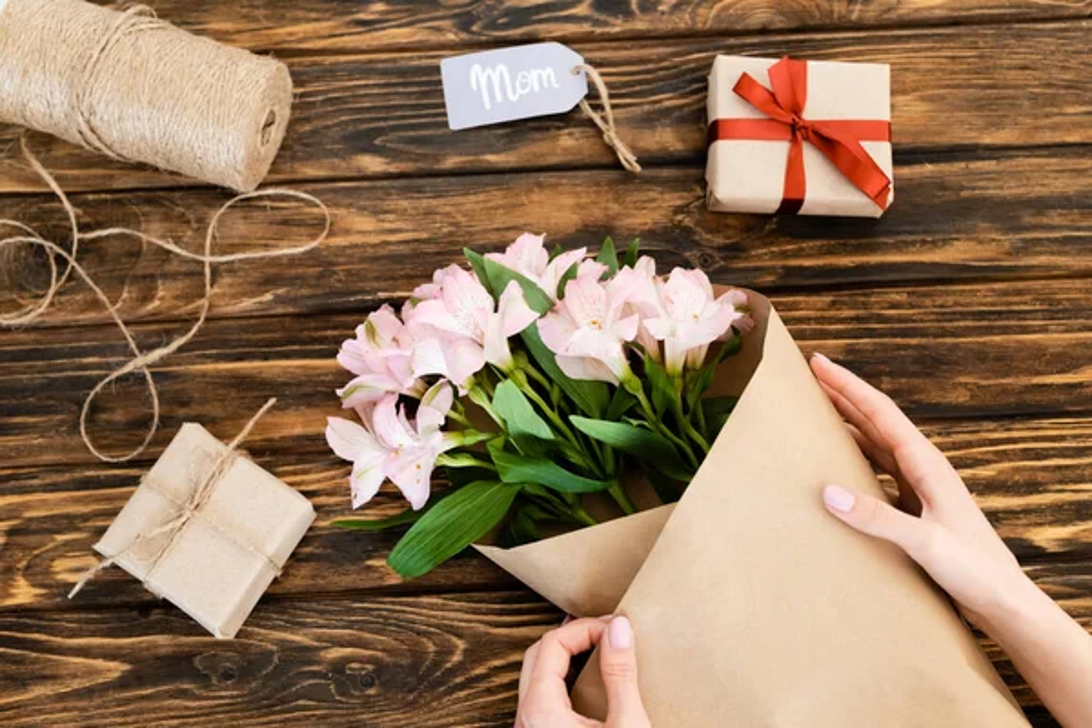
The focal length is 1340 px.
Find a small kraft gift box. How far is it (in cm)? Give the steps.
Pixel: (206, 530)
Opposite edges: (70, 596), (301, 495)
Size in the image = √((301 - 70)² + (596 - 495)²) = 252 px
Real size ≈ 15.1 cm
Distance = focal length · real size / size in the image = 1340 · 15.1 / 252 = 80.3 cm
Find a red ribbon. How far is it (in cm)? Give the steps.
Pixel: (805, 131)
Opposite edges: (732, 90), (890, 186)
Size in the image = √((890 - 732)² + (186 - 90)²) = 185 px
Real size ≈ 11.8 cm
Distance = focal length · real size / size in the image = 1340 · 11.8 / 185 = 85.5 cm
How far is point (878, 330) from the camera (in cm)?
87.1
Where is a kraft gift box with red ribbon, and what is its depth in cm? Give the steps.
Pixel: (799, 137)
Opposite edges: (708, 128), (890, 146)
Size in the image = √((890 - 708)² + (146 - 128)²) = 183 px
Real size ≈ 11.7 cm
Distance = focal length · real size / size in the image = 1340 · 11.7 / 183 = 85.7 cm
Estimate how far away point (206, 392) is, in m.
0.866
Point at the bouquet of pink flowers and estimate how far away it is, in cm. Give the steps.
Pixel: (534, 392)
Opposite edges: (344, 457), (748, 315)
Size in the image = √((748 - 344)² + (457 - 315)²) = 428 px
Real size ≈ 22.9 cm
Distance = focal length · real size / size in the image = 1340 · 22.9 / 428 = 71.7 cm
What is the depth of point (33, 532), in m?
0.844
